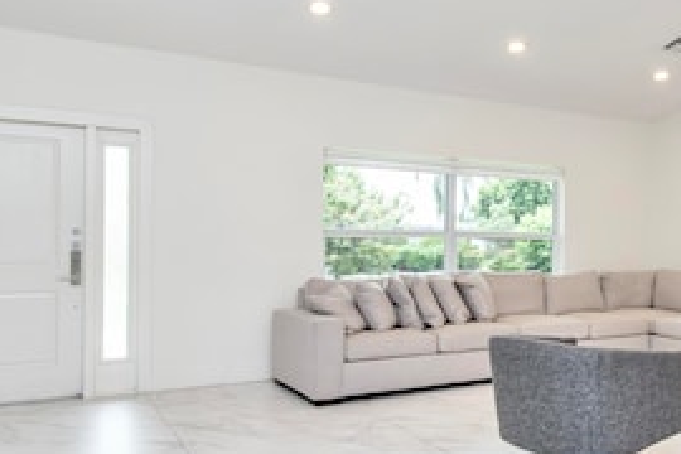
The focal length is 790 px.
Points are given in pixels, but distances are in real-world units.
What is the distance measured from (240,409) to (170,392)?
0.79 metres

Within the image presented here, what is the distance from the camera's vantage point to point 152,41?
582 centimetres

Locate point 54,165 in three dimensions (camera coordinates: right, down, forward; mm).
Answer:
(-1810, -403, 5779)

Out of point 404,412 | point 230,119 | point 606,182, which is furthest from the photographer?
point 606,182

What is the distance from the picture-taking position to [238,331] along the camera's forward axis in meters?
6.18

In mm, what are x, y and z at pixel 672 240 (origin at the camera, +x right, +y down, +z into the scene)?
(3367, 140, 7541)

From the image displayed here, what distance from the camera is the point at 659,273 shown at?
7.31 meters

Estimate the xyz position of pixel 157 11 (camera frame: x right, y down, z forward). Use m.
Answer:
(-1.10, -1.36, 5.41)

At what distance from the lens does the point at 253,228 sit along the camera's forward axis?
6200 mm

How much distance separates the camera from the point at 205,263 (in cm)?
606

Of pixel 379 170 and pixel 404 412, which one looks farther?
pixel 379 170

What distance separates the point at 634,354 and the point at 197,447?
95.1 inches

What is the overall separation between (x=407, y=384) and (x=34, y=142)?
2937mm

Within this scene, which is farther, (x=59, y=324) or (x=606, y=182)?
(x=606, y=182)

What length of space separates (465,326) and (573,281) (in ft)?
5.01

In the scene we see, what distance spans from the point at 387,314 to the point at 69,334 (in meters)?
2.11

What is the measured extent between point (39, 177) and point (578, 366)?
3.96m

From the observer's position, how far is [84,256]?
19.0 feet

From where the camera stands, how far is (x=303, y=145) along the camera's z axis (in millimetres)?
6371

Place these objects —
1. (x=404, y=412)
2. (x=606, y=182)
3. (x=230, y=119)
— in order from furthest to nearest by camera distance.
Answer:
(x=606, y=182) → (x=230, y=119) → (x=404, y=412)

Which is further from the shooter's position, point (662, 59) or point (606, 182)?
point (606, 182)

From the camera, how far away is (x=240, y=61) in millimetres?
6145

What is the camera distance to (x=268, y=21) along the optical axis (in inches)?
218
